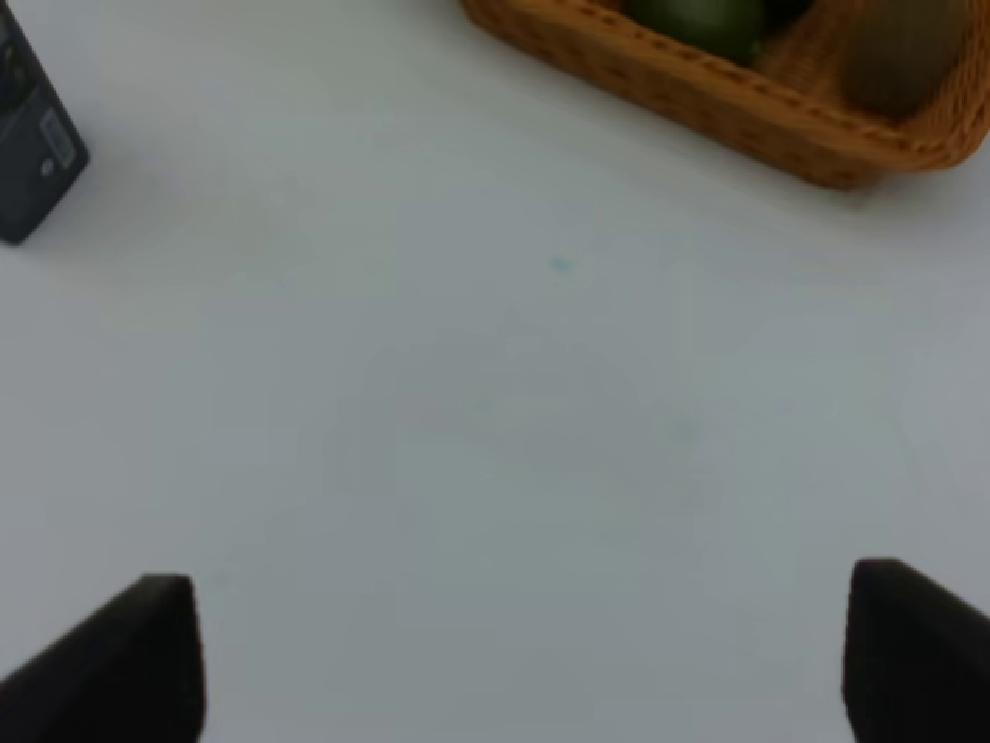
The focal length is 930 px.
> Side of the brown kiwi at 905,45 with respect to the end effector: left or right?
Right, no doubt.
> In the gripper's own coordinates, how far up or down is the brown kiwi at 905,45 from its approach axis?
Should be 4.9 centimeters up.
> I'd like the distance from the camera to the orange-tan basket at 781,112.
Roughly 41.6 centimeters from the viewpoint.
